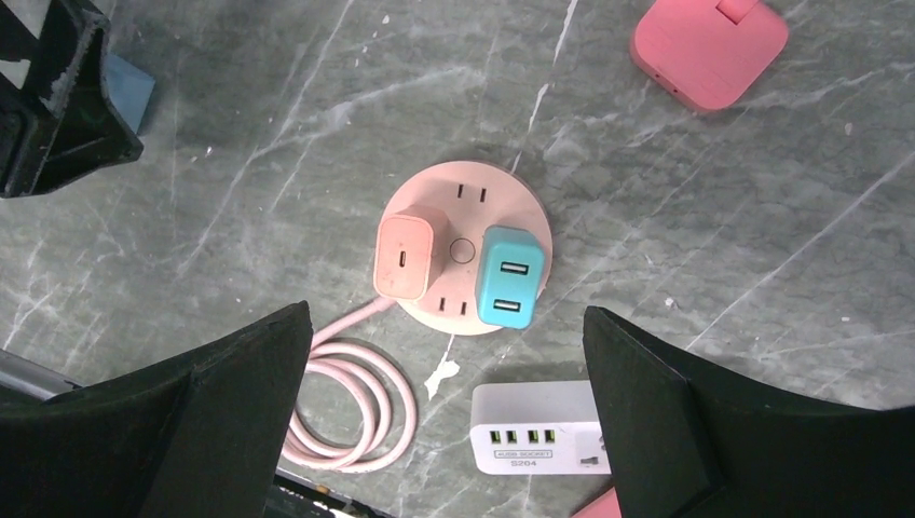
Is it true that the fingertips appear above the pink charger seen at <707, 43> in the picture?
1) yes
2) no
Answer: 2
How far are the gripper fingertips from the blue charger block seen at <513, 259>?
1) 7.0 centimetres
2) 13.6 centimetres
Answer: 1
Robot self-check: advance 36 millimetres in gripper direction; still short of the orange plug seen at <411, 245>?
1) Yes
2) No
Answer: 1
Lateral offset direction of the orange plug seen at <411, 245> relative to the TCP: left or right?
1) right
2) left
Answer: 2
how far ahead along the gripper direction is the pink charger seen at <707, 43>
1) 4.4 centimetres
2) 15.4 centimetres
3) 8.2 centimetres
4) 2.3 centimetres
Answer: 2
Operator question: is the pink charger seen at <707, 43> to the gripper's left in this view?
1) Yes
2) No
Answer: 2
